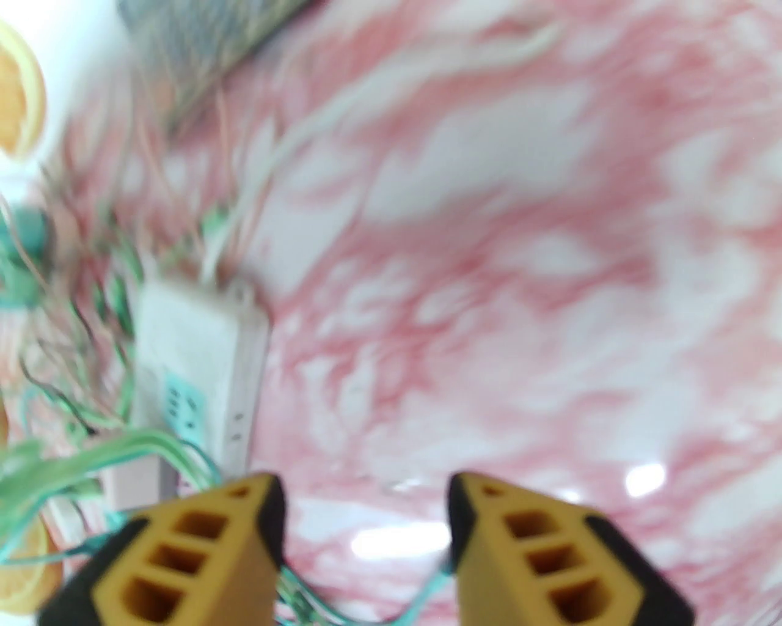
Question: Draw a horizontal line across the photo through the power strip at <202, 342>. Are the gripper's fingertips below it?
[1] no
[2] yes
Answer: [2]

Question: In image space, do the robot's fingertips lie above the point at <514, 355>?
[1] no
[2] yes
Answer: [1]

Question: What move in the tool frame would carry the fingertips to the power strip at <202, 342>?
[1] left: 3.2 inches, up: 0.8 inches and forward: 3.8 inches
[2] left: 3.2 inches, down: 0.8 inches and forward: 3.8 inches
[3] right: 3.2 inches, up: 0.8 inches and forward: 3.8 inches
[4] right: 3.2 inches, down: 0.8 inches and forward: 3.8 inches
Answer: [2]

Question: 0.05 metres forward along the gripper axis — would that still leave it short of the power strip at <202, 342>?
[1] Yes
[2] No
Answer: [1]

